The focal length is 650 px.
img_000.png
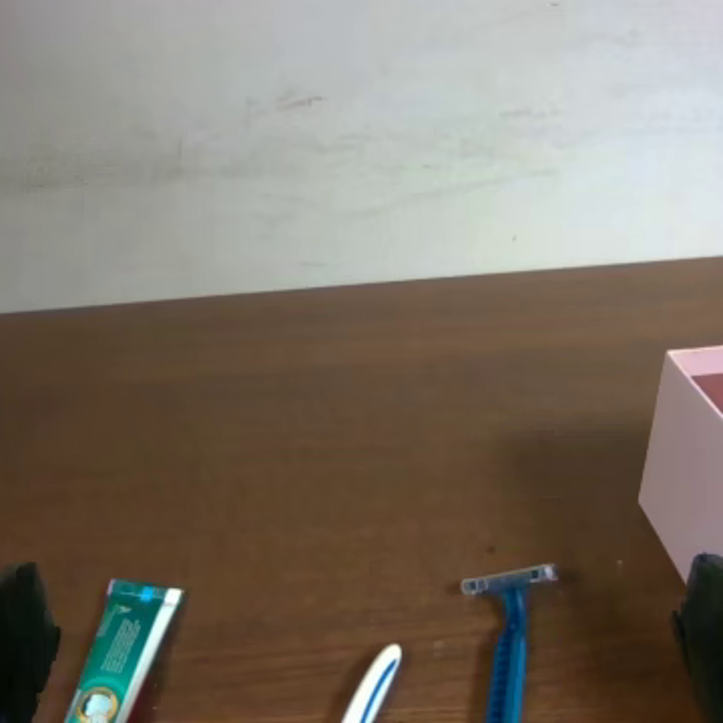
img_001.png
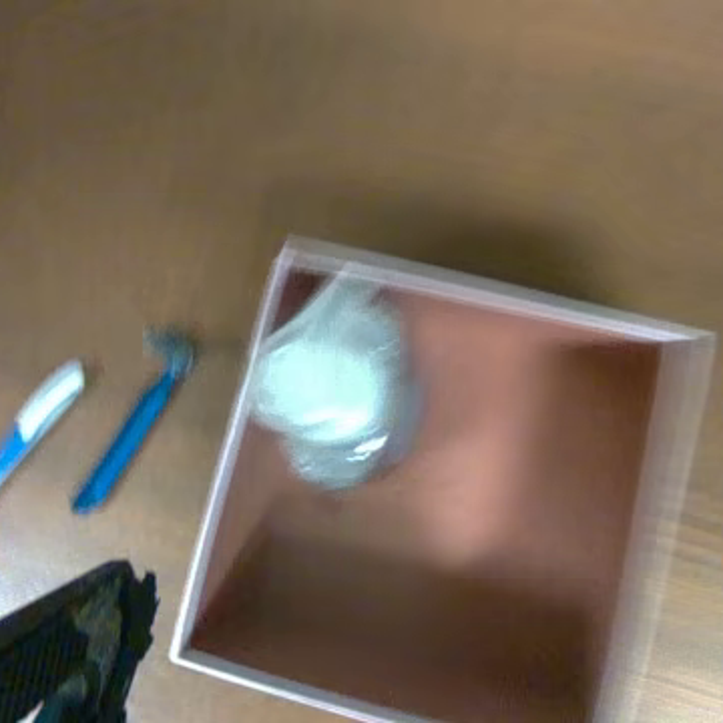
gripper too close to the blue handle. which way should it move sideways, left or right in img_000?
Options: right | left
left
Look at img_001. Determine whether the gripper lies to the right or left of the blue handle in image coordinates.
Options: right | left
right
